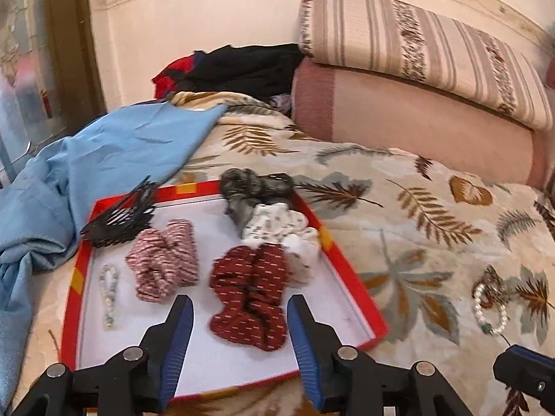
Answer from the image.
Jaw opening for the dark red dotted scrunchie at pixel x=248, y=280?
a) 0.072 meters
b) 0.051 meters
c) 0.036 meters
b)

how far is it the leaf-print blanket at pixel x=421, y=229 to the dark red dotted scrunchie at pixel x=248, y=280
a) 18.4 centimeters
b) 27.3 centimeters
b)

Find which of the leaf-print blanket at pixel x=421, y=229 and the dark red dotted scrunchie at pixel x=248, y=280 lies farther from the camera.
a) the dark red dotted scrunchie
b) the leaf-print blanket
b)

